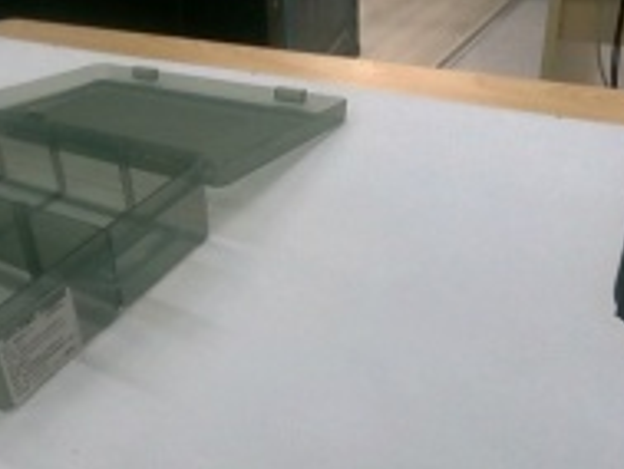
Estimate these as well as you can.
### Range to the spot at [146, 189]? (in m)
0.337 m

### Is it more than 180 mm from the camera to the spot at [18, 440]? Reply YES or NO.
YES

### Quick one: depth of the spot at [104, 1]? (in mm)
1241 mm

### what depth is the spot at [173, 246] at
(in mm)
304 mm

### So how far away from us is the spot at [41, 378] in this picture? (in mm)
250 mm

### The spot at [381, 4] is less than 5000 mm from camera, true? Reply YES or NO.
YES

